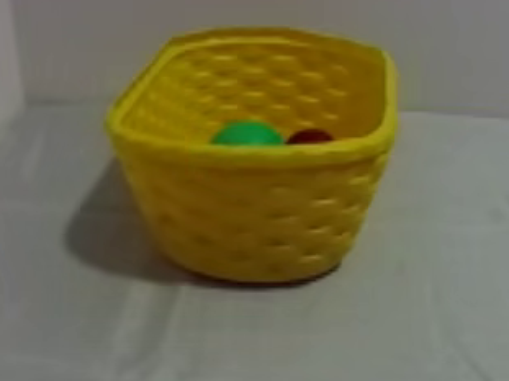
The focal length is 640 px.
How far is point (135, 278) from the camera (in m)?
0.443
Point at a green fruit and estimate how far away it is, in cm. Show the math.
Location: (249, 128)
Edges: (218, 133), (277, 133)
Span in the image = 277 - 218 = 59 px
Actual span ~ 4.6 cm
Distance = focal length * actual span / span in the image = 640 * 4.6 / 59 = 49.9 cm
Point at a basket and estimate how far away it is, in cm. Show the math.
Location: (252, 210)
Edges: (118, 155), (387, 155)
Span in the image = 387 - 118 = 269 px
Actual span ~ 17.0 cm
Distance = focal length * actual span / span in the image = 640 * 17.0 / 269 = 40.4 cm
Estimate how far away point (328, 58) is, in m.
0.541
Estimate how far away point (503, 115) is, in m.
0.677
